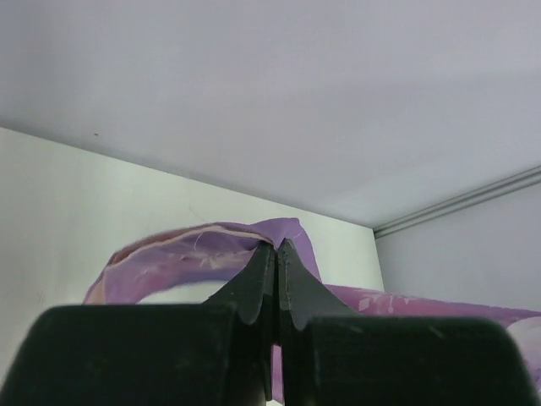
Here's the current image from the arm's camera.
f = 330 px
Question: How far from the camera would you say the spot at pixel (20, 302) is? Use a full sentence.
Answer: The range from the camera to the spot at pixel (20, 302) is 0.435 metres.

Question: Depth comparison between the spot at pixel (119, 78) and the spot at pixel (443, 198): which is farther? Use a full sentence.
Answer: Of the spot at pixel (119, 78) and the spot at pixel (443, 198), the one with the larger depth is the spot at pixel (443, 198).

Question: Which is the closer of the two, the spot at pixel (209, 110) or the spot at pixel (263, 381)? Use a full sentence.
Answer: Between the spot at pixel (209, 110) and the spot at pixel (263, 381), the one that comes first in depth is the spot at pixel (263, 381).

